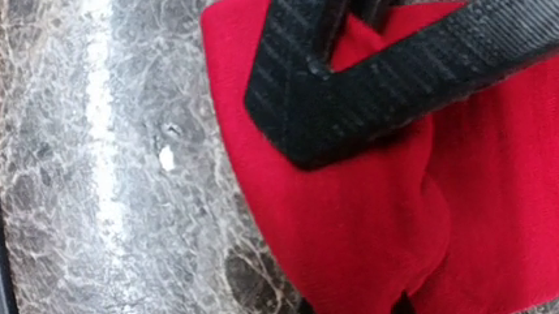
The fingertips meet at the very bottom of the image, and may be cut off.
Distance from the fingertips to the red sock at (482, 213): 4.0 cm.
